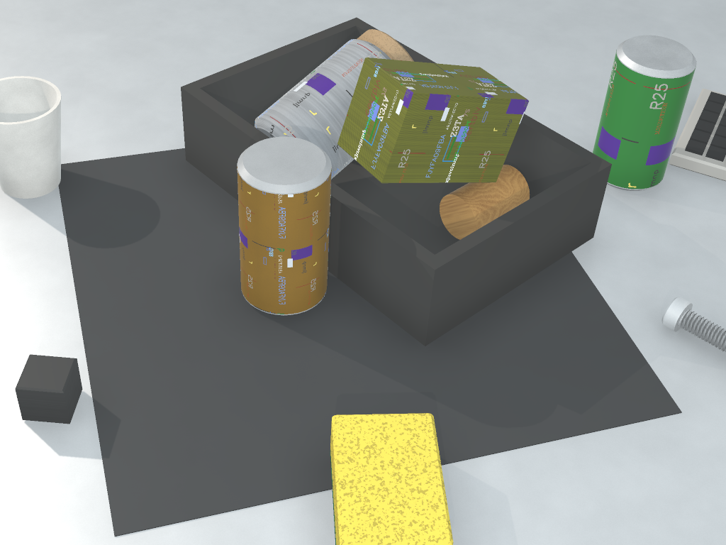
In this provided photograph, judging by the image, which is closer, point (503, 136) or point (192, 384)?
point (192, 384)

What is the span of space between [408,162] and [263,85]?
0.209 metres

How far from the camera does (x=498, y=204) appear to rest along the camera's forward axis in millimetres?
867

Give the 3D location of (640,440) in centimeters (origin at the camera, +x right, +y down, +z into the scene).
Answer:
(19.0, 11.5, 73.3)

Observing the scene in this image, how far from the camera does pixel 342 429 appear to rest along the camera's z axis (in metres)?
0.676

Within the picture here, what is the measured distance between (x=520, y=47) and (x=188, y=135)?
0.398 m

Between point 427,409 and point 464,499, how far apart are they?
3.05 inches

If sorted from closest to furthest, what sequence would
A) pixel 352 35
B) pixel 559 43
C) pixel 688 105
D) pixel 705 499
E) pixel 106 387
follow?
pixel 705 499 → pixel 106 387 → pixel 352 35 → pixel 688 105 → pixel 559 43

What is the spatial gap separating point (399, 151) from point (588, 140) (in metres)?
0.287

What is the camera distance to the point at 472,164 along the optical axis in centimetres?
84.4

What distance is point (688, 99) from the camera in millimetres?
1070

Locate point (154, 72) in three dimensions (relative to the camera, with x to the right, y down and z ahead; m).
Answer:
(-0.205, -0.197, 1.056)

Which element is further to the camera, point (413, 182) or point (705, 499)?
point (413, 182)

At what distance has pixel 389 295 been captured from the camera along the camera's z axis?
31.32 inches

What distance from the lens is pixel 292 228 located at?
0.746 meters

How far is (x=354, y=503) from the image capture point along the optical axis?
63.4 centimetres

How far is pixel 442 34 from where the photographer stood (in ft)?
3.752
